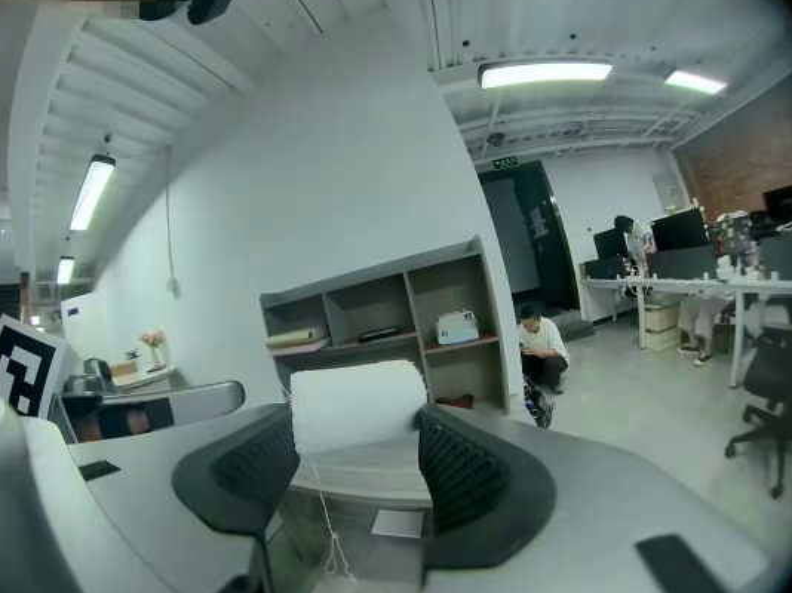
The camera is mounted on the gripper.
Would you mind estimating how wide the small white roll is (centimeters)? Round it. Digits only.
3
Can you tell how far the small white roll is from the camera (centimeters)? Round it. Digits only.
8
